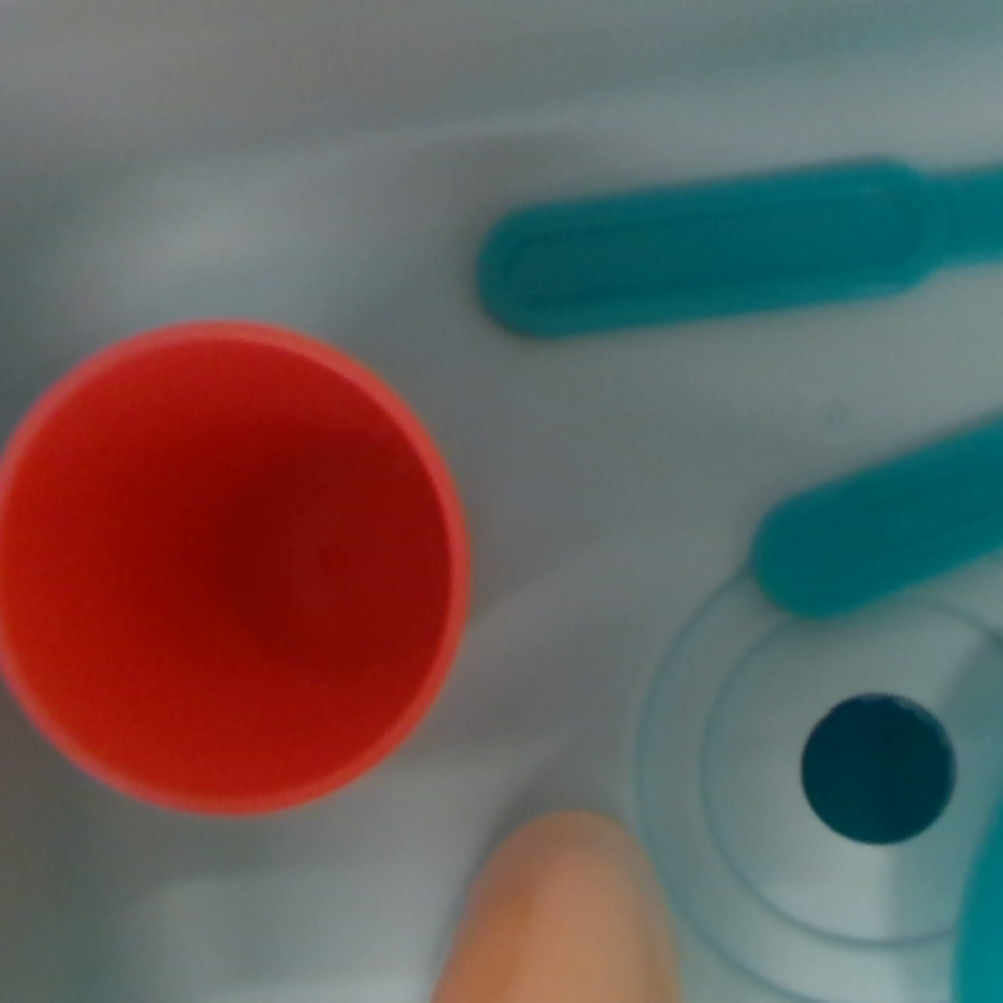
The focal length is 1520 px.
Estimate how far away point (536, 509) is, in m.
0.180
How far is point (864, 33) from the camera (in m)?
0.159
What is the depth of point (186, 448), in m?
0.155
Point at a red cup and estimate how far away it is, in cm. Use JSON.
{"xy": [223, 564], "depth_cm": 17.6}
